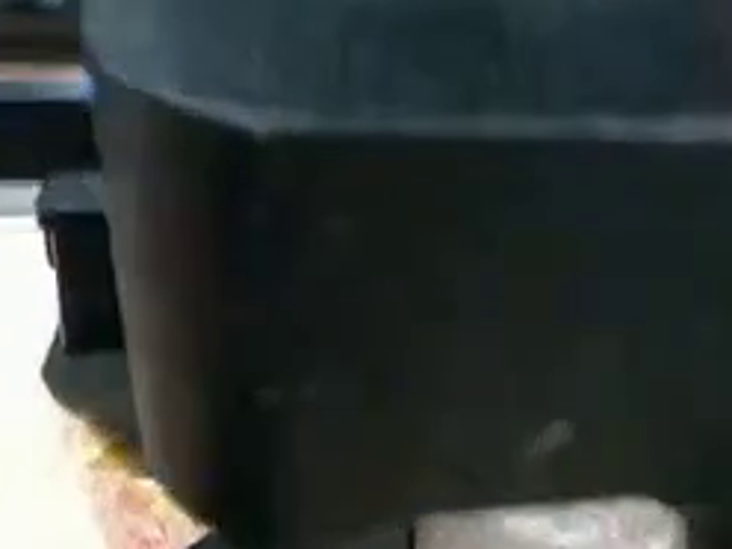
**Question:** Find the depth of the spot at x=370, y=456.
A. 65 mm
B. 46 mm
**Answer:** A

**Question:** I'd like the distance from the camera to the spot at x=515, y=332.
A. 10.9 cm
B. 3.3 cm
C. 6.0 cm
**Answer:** C

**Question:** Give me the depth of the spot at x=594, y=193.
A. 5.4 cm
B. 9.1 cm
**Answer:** A

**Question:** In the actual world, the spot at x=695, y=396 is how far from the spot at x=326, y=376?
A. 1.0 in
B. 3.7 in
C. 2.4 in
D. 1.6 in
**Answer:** A

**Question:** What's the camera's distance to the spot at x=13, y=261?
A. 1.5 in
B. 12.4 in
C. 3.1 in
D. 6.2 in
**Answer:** B

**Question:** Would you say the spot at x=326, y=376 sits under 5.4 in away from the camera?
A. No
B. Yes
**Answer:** B

